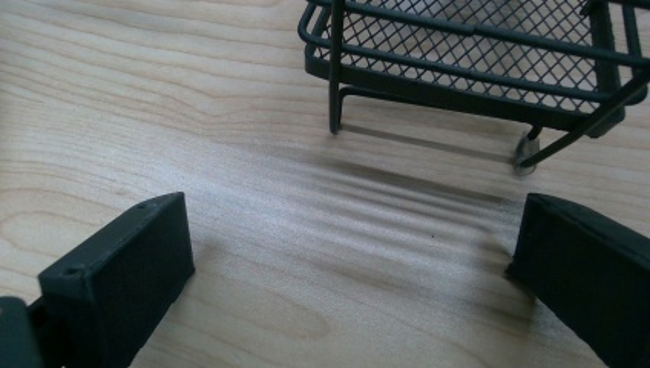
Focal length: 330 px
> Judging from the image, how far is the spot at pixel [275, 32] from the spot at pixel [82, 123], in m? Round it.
It comes to 0.08 m.
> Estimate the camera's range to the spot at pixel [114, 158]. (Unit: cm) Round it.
Roughly 11 cm from the viewpoint.
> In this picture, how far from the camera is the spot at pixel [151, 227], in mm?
Looks like 67 mm.
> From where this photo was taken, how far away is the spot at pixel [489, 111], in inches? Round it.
I'd say 3 in.
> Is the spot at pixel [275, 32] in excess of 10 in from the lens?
No
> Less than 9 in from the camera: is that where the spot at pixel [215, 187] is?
Yes
